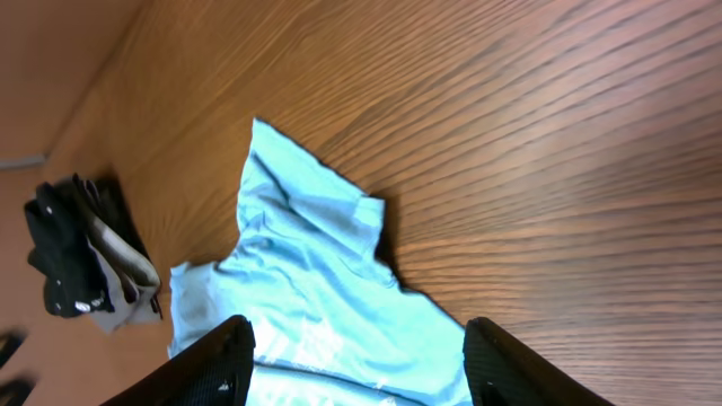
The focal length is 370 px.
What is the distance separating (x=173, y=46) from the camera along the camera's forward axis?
1.474ft

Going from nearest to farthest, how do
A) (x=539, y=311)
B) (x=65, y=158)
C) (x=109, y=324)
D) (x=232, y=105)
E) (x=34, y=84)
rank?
1. (x=539, y=311)
2. (x=232, y=105)
3. (x=34, y=84)
4. (x=109, y=324)
5. (x=65, y=158)

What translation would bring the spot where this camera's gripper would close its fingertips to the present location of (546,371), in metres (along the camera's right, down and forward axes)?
(0.033, -0.005, -0.031)

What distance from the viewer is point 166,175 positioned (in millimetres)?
532

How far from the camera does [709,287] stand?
0.658 ft

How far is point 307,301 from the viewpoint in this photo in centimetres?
40.7

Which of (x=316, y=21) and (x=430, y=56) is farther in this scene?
(x=316, y=21)

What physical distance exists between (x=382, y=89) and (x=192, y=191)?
0.332 m

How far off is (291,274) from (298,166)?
0.414ft

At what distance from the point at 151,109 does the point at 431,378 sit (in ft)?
1.632

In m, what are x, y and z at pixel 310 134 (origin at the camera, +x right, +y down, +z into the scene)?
(-0.044, -0.063, 0.348)

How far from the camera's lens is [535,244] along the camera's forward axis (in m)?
0.250

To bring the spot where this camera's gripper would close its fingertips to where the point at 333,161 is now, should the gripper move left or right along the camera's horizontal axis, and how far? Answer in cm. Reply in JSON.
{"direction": "left", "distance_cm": 2.2}

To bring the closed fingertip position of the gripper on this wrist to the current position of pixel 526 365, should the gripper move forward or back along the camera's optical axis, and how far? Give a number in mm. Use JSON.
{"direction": "back", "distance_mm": 29}

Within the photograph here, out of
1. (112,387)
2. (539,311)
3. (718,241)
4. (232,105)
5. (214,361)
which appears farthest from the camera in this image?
(112,387)

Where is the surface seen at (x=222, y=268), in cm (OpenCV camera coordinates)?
(-18.0, 9.0, 48.7)

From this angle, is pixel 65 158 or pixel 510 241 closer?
pixel 510 241

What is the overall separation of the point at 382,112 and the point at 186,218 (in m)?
0.364

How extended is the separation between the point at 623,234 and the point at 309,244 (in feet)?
0.872

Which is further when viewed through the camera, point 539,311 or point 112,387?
point 112,387

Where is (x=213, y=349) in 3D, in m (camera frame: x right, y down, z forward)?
(-0.029, 0.029, 0.073)

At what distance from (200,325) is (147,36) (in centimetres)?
42.6

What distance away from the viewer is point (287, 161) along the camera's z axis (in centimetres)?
37.5

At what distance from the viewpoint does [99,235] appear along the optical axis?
0.602m

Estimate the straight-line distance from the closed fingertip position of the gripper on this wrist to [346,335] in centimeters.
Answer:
30.7

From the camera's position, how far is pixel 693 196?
0.195m

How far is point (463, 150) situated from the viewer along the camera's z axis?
265 mm
